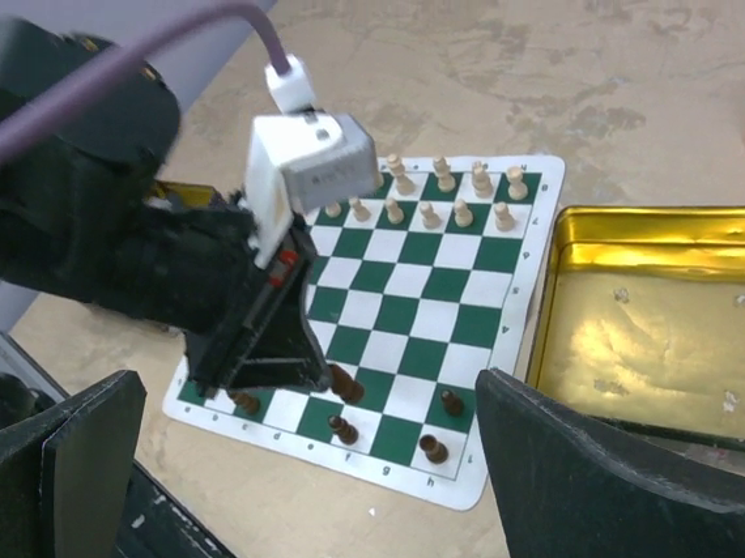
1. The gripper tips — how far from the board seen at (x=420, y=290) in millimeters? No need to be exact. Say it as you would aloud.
three hundred eighty-six millimetres
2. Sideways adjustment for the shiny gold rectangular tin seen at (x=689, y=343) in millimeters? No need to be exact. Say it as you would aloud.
right by two hundred seventy-one millimetres
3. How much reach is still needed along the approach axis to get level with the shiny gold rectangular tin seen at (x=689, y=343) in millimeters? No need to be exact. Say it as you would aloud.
one hundred fifty-nine millimetres
